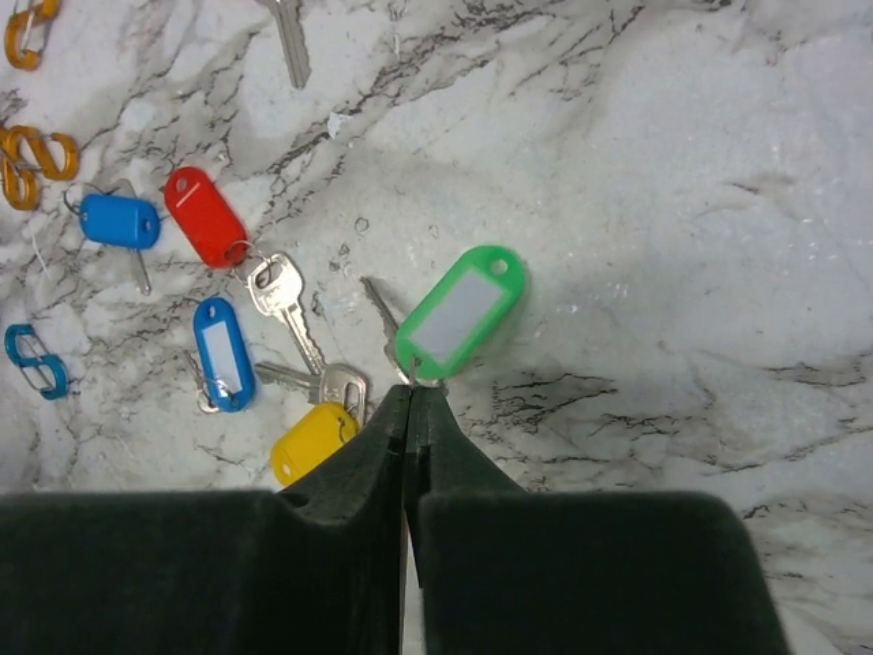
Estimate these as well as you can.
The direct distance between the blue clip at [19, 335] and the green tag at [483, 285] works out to 271 millimeters.
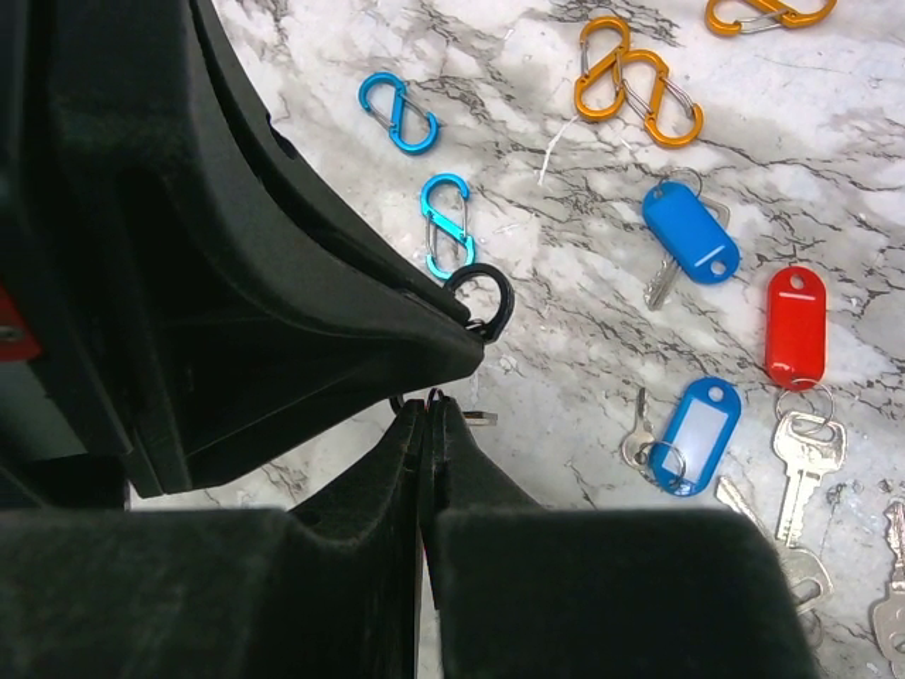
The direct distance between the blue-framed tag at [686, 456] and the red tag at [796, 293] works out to 77 millimeters.
